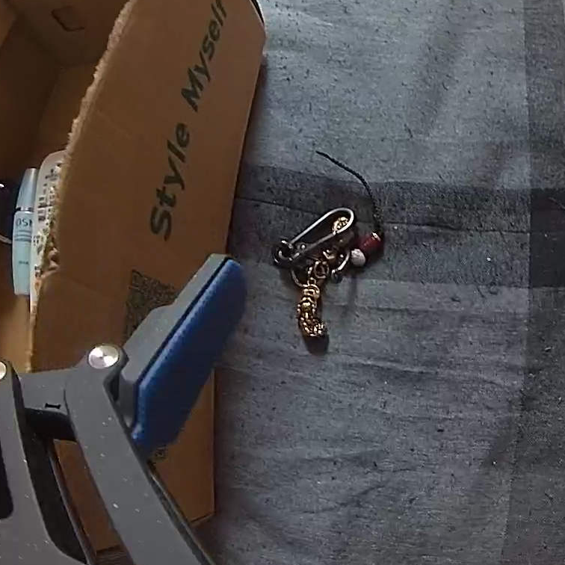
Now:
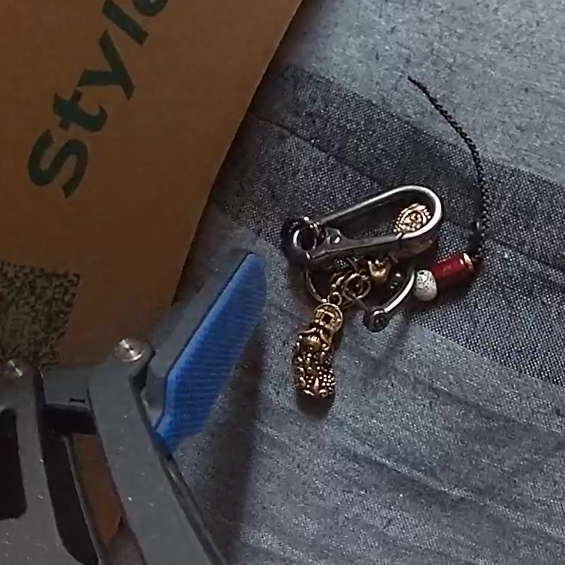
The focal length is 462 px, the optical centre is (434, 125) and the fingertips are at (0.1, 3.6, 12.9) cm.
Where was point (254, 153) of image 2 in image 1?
[244, 218]
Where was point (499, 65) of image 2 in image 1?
[364, 131]
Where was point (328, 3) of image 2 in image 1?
[260, 125]
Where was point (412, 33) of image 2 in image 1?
[312, 128]
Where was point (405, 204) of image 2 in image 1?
[335, 219]
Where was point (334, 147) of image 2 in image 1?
[287, 202]
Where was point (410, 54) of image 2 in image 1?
[313, 140]
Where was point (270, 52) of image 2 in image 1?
[238, 160]
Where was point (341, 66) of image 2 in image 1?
[278, 158]
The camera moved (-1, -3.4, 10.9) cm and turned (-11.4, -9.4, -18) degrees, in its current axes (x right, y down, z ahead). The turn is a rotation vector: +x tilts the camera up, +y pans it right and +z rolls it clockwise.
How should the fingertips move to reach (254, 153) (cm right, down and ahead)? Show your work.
Same point in image 1: (244, 218)
Lens distortion: large, but it mostly cancels out here
Without the rotation = (244, 218) rotated by (11.4, 9.4, 18) degrees = (324, 76)
Shift in y = 76 - 153 = -77 px
Pixels from centre = 76 - 125 = -49 px
Depth = (focal length * move down - pixels from centre * move ahead) / shift = (462 * (-3.4) - (-49) * 10.9) / (-77) = (-1570.8 - (-534.1)) / (-77) = -1036.7 / (-77) = 13.5 cm
Right of the camera ~ -5.6 cm
Down from the camera ~ 0.9 cm
From the fingertips = (right, down, depth) - fingertips = (-5.6, 0.9, 13.5) - (0.1, 3.6, 12.9) = (-5.7, -2.7, 0.6) cm
Between the fingers? no
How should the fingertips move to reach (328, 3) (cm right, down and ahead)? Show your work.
Same point in image 1: (260, 125)
Lens distortion: too large to triangulate
Estimated depth ~ 15.6 cm
Right of the camera ~ -3.8 cm
Down from the camera ~ -4.3 cm
From the fingertips = (right, down, depth) - fingertips = (-3.8, -4.3, 15.6) - (0.1, 3.6, 12.9) = (-3.9, -7.9, 2.7) cm
Between the fingers? no
